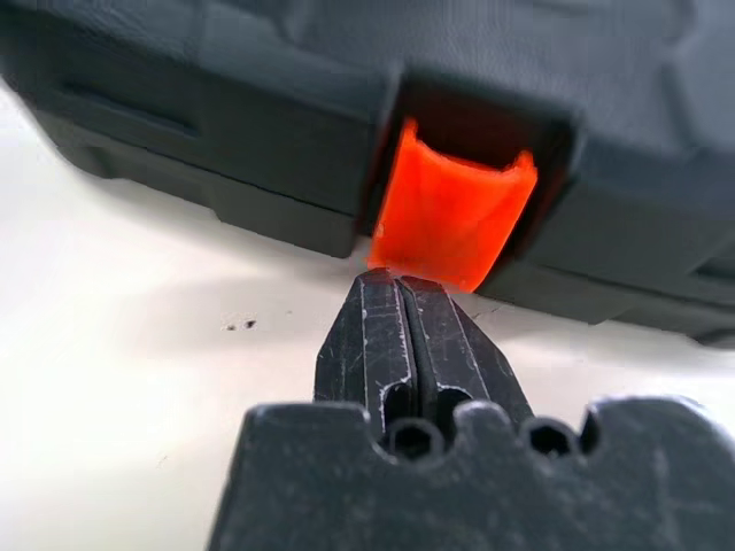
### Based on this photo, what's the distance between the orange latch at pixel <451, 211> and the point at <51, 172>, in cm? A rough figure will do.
about 12 centimeters

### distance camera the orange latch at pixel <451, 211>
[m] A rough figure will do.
about 0.09 meters

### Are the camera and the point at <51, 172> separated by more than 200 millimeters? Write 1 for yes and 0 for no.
0

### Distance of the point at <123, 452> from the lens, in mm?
about 99 millimeters

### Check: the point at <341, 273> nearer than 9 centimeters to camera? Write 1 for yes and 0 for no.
0

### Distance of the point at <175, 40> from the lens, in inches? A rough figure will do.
about 3 inches

